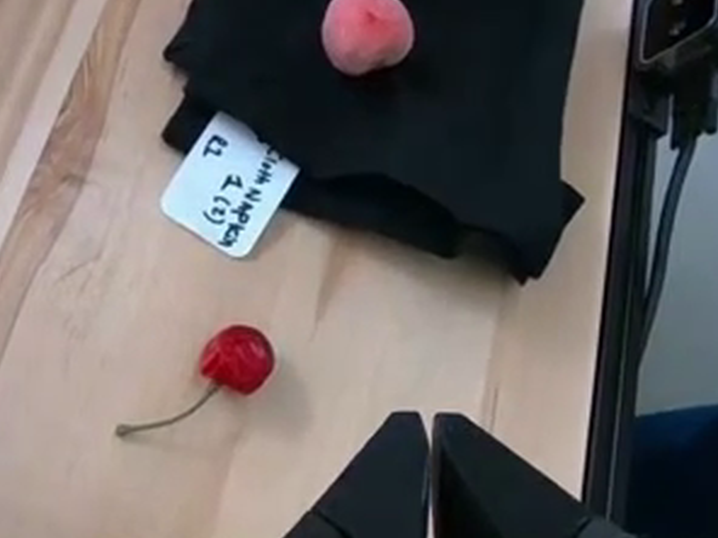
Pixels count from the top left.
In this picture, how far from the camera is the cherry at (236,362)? 251 mm
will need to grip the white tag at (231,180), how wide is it 36 mm
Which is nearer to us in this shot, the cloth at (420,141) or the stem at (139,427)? the stem
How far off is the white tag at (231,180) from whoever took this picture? 281 mm
